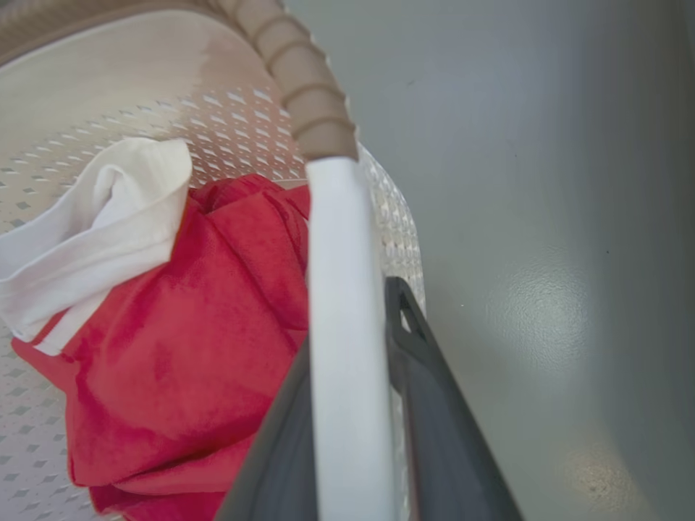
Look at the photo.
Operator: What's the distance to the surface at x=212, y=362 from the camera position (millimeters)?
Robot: 149
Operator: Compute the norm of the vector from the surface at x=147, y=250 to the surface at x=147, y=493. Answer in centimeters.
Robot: 11.9
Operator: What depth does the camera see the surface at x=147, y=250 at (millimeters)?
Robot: 156
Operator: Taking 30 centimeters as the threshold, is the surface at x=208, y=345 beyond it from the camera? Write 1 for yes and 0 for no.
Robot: 0
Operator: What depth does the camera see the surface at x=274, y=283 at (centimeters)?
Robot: 15.6
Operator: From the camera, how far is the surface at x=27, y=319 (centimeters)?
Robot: 16.3
